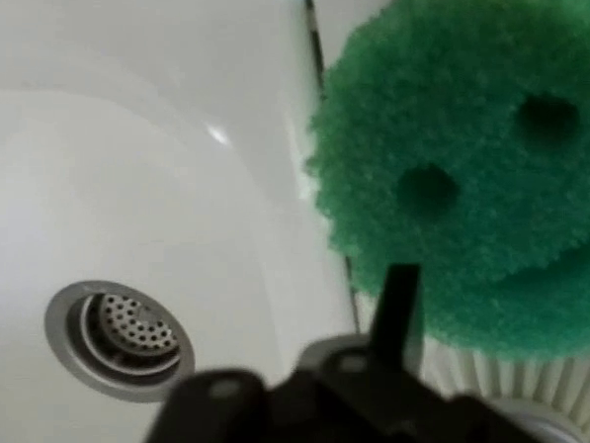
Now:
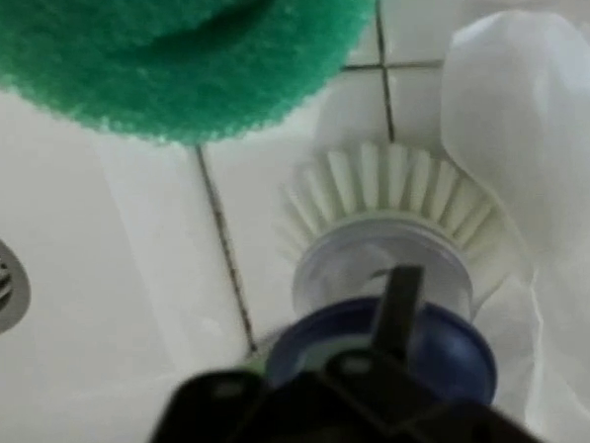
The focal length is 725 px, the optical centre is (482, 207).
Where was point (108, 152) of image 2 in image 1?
[278, 313]
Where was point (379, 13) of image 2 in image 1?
hidden
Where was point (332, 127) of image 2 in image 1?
hidden
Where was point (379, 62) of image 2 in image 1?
hidden
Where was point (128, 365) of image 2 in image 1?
out of view
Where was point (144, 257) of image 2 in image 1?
hidden
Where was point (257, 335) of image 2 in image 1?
out of view
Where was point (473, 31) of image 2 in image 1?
out of view
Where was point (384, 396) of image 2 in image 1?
on the gripper
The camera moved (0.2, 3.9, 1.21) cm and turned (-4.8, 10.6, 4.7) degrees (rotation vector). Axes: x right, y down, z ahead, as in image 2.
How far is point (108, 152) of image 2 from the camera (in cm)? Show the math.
Same point in image 1: (278, 313)
Lens distortion: small
With the camera's turn undone = (278, 313) rotated by (4.8, -10.6, -4.7) degrees = (134, 280)
Disparity in y = 280 − 152 = 128 px
Pixels from centre = 280 − 207 = 73 px
Depth = (focal length × move down − pixels from centre × move ahead) / disparity = (725 × 3.9 − 73 × 1.21) / 128 = (2827.5 − 88.33) / 128 = 2739.17 / 128 = 21.4 cm
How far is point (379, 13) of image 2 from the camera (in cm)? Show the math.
Same point in image 1: hidden, so can't triangulate
Estimated depth ≈ 20.1 cm
